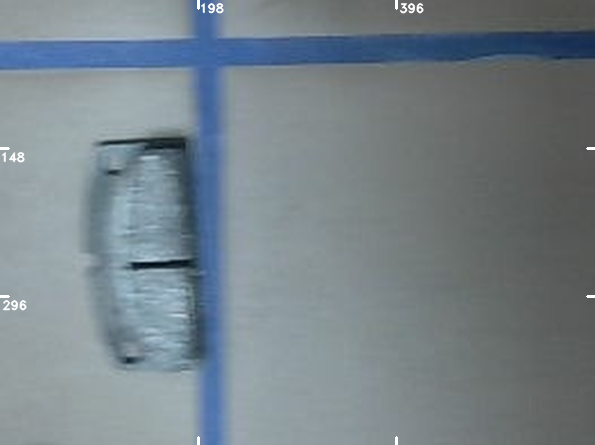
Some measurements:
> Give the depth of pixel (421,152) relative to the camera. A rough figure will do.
Approximately 39 centimeters.
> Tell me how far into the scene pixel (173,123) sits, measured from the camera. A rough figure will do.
Around 39 centimeters.
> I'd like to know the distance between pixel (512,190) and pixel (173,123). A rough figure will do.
They're about 13 centimeters apart.
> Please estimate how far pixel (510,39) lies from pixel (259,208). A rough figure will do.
Roughly 11 centimeters in a straight line.
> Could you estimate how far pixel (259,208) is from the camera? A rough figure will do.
Somewhere near 40 centimeters.
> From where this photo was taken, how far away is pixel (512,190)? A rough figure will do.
It's roughly 40 centimeters from the lens.
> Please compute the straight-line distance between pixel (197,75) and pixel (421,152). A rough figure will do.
Just about 9 centimeters.
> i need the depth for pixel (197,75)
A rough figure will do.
Roughly 38 centimeters.
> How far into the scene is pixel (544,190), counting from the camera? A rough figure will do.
It's about 40 centimeters away.
